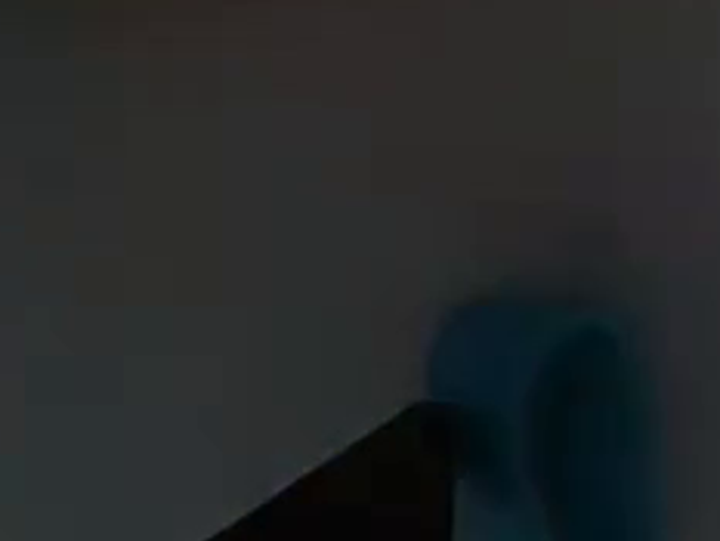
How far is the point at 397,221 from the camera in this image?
136 millimetres

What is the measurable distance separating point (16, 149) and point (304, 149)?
3.8cm

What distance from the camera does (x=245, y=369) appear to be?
0.14 metres

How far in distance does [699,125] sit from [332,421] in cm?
6.3

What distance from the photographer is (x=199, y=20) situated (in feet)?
0.46

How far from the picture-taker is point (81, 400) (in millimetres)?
148

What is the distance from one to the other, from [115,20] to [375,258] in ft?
0.15

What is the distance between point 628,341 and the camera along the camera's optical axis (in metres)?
0.13

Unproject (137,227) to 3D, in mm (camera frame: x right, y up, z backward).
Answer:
(-29, 6, -144)

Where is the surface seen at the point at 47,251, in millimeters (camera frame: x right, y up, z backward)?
(-41, 2, -147)

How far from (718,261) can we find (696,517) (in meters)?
0.04

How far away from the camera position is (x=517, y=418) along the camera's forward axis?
0.423 ft

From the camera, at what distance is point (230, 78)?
0.14m

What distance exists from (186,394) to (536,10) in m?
0.07

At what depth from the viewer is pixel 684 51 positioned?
0.12 meters

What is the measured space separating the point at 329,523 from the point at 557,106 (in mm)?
71

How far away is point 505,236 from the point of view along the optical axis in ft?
0.44

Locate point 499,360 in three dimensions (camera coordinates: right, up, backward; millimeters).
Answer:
(18, -12, -131)
